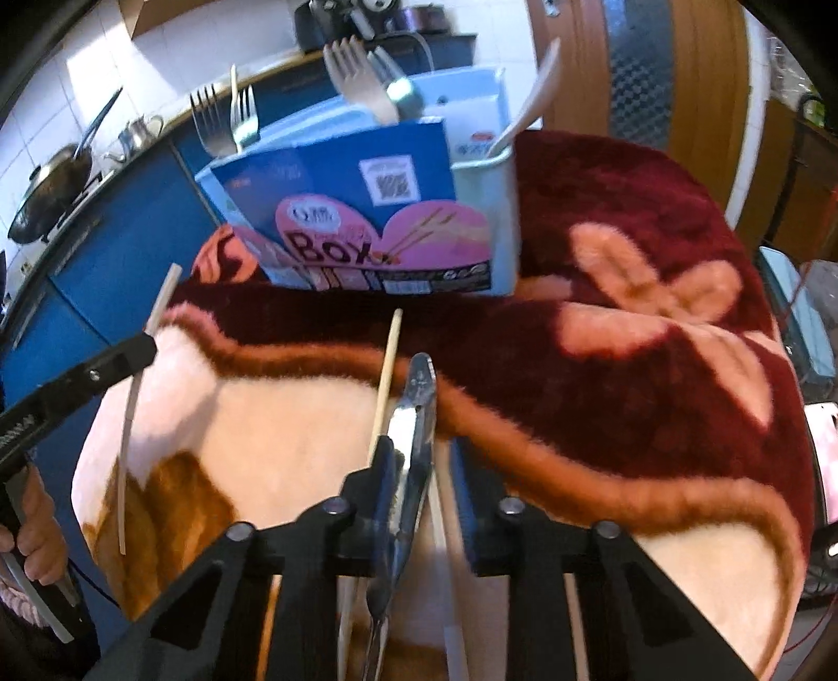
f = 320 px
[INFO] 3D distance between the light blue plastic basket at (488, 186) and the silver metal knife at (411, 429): 10.7 centimeters
